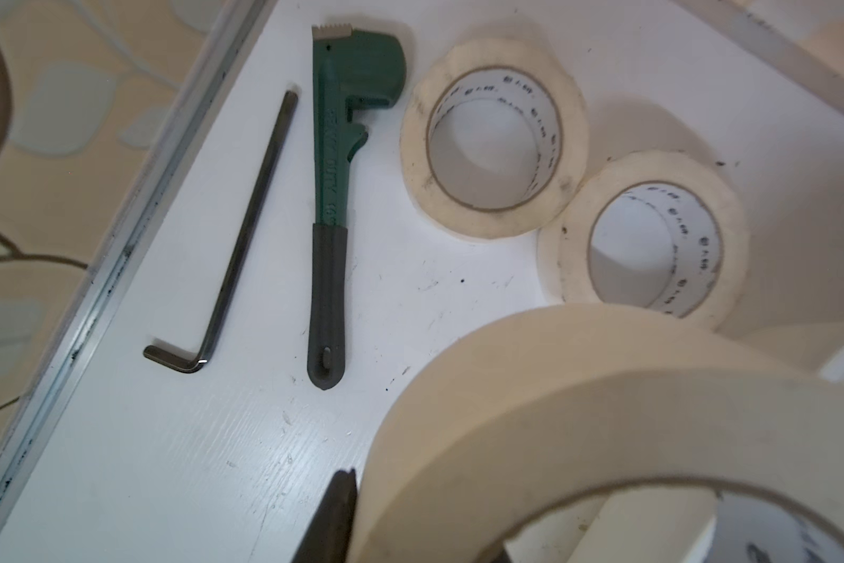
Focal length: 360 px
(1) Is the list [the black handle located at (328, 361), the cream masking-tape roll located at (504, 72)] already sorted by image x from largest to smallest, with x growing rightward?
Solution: No.
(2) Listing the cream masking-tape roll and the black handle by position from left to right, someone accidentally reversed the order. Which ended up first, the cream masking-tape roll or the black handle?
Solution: The cream masking-tape roll.
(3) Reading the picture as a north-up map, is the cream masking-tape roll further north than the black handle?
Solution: Yes.
